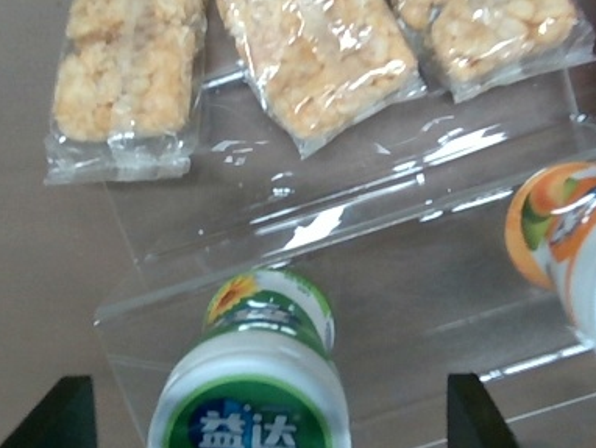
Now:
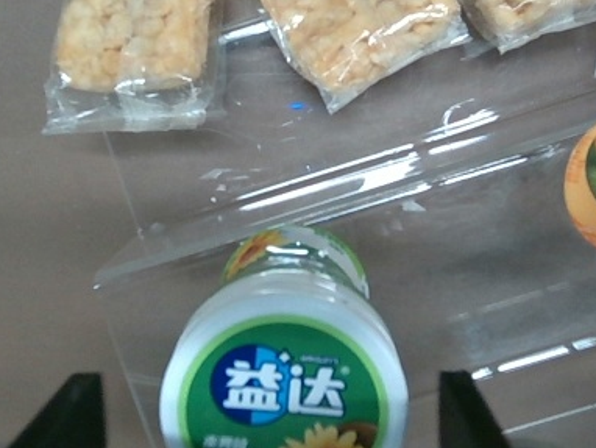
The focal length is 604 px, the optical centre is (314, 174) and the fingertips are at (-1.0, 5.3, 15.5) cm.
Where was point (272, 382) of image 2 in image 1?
[238, 427]
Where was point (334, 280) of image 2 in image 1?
[295, 335]
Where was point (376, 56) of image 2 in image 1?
[342, 108]
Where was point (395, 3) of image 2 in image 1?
[358, 59]
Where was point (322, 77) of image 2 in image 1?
[294, 126]
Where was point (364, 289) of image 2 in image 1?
[328, 327]
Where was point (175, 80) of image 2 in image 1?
[161, 133]
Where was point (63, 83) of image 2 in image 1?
[60, 140]
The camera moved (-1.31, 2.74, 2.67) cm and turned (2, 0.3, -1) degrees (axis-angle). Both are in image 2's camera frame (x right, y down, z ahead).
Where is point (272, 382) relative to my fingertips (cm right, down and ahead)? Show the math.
In image 1: (238, 427)
Lens distortion: small
Corrected for the turn = (238, 427) rotated by (-2, -0.3, 1) degrees = (229, 451)
Parallax in y = 451 - 382 = 69 px
Pixels from centre = 451 - 174 = 277 px
Depth = (focal length * move down - pixels from centre * move ahead) / parallax = (604 * 2.74 - 277 * 2.67) / 69 = (1654.96 - 739.59) / 69 = 915.37 / 69 = 13.3 cm
Right of the camera = (x - centre x) * depth / focal length = (272 - 314) * 13.3 / 604 = -0.9 cm
Down from the camera = (y - centre y) * depth / focal length = (382 - 174) * 13.3 / 604 = 4.6 cm
From the fingertips = (right, down, depth) - fingertips = (-0.9, 4.6, 13.3) - (-1.0, 5.3, 15.5) = (0.1, -0.7, -2.2) cm
Is that point where the fingertips would close? maybe
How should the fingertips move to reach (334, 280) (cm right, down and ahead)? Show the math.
In image 1: (295, 335)
Lens distortion: small
Corrected for the turn = (295, 335) rotated by (-2, -0.3, 1) degrees = (289, 357)
Parallax in y = 357 - 280 = 77 px
Pixels from centre = 357 - 174 = 183 px
Depth = (focal length * move down - pixels from centre * move ahead) / parallax = (604 * 2.74 - 183 * 2.67) / 77 = (1654.96 - 488.61) / 77 = 1166.35 / 77 = 15.1 cm
Right of the camera = (x - centre x) * depth / focal length = (334 - 314) * 15.1 / 604 = 0.5 cm
Down from the camera = (y - centre y) * depth / focal length = (280 - 174) * 15.1 / 604 = 2.6 cm
From the fingertips = (right, down, depth) - fingertips = (0.5, 2.6, 15.1) - (-1.0, 5.3, 15.5) = (1.5, -2.7, -0.4) cm
Is that point where the fingertips would close? no
